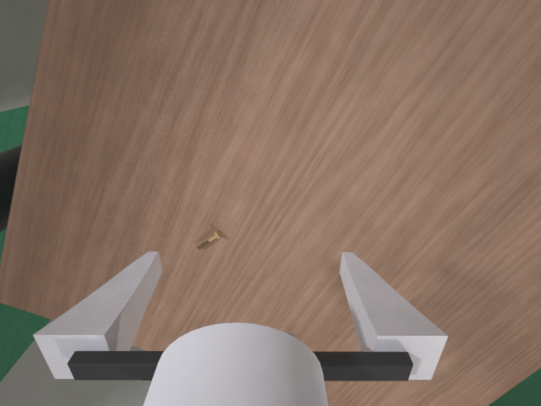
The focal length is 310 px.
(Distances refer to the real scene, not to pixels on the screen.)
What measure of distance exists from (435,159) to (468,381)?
1.161ft

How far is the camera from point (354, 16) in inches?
9.48

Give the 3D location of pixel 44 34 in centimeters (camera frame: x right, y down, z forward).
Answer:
(-17.9, -13.4, 24.5)

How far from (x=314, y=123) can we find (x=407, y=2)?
0.370ft

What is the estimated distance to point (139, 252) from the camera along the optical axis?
338 mm

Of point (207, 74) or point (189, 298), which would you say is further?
point (189, 298)

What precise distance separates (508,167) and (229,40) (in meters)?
0.282

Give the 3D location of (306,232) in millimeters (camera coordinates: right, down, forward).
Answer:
(38, 31, 328)

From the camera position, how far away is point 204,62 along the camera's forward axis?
25.5 cm

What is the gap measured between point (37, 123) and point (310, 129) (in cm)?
24.4

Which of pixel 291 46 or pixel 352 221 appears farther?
pixel 352 221

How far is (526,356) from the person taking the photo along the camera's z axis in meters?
0.417

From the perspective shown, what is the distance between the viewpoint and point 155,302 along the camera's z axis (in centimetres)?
37.1

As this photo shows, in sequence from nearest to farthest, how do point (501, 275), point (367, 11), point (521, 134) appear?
point (367, 11) < point (521, 134) < point (501, 275)

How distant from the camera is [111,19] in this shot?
241 millimetres

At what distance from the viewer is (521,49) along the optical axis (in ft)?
0.826

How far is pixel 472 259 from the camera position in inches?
13.59
